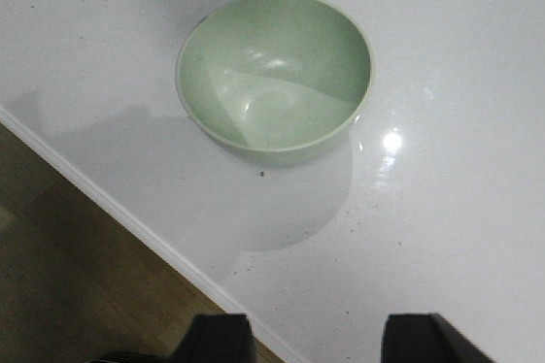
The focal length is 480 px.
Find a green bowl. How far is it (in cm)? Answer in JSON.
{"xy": [274, 72], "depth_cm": 38.4}
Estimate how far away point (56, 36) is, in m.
0.418
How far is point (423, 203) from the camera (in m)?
0.349
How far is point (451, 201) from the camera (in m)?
0.349
